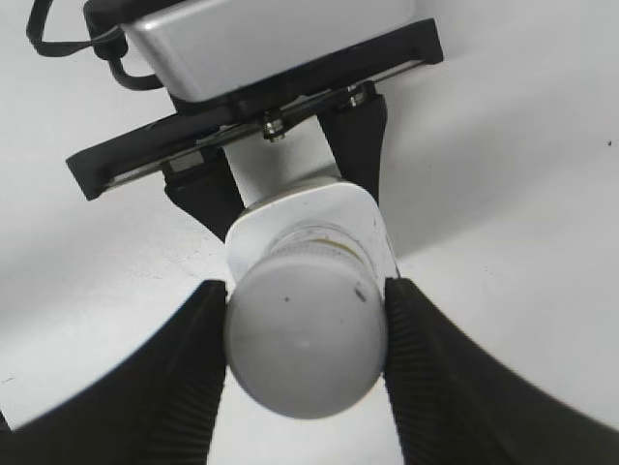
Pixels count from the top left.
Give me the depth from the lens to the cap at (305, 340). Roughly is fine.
4 in
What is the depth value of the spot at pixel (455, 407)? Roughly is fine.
3 in
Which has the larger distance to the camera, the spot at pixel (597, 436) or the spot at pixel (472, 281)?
the spot at pixel (472, 281)
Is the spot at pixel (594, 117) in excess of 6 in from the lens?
yes
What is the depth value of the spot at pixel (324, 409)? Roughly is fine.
4 in
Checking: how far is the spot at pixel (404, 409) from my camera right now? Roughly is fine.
4 in
